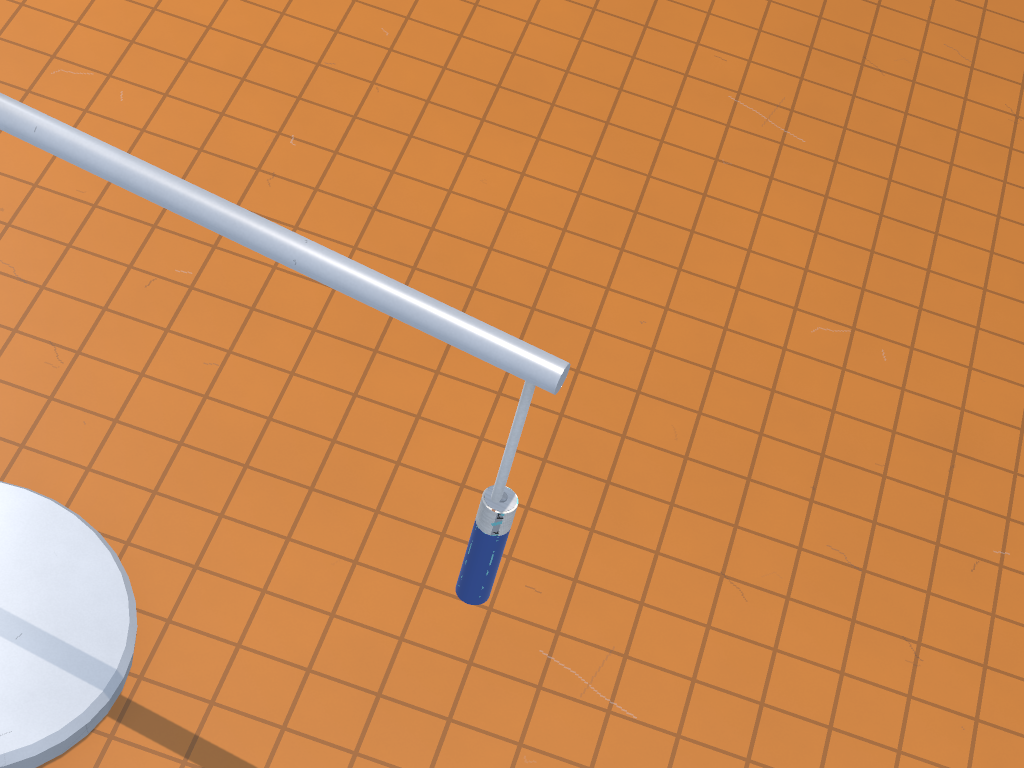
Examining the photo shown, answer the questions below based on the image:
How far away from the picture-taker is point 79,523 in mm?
841

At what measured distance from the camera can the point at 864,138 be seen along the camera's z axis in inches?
43.77

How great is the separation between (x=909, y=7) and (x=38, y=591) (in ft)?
1.980

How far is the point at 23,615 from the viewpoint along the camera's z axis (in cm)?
80.8

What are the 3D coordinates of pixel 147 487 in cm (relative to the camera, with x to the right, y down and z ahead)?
(-14.2, 4.0, 87.6)

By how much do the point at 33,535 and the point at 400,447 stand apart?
0.158m

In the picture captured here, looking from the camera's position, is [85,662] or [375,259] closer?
[85,662]

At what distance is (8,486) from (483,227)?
0.875 ft

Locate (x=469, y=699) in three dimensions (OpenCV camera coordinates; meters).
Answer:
(-0.016, 0.117, 0.839)

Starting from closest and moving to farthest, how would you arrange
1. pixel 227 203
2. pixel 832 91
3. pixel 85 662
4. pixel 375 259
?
1. pixel 227 203
2. pixel 85 662
3. pixel 375 259
4. pixel 832 91

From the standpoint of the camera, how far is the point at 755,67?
1.133m

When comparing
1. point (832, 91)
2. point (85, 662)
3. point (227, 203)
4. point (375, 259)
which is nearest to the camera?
point (227, 203)

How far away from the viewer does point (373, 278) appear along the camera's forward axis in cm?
60.3

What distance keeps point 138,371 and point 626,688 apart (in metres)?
0.237

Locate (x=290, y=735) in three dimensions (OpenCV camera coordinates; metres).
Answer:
(-0.080, 0.127, 0.813)

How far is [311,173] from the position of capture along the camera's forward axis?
3.334ft

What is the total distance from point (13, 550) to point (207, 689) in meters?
0.088

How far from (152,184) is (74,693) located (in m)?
0.246

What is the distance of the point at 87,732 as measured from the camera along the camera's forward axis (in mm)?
791

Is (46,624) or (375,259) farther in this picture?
(375,259)

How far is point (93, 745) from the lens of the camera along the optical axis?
794mm

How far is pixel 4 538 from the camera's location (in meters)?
0.829
